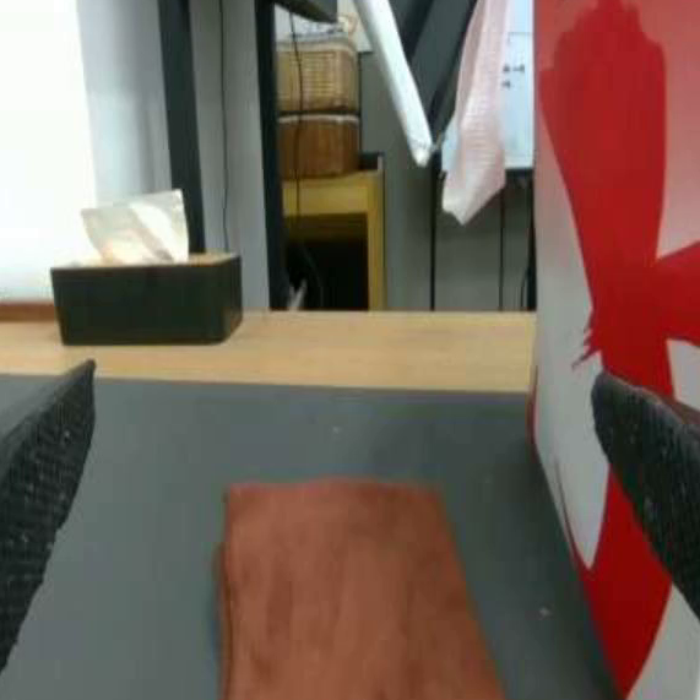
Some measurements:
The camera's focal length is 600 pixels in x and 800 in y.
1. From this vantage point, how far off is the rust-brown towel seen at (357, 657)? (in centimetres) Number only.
24
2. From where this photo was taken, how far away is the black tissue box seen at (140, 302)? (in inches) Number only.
30
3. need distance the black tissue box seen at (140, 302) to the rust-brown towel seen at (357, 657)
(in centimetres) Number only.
59
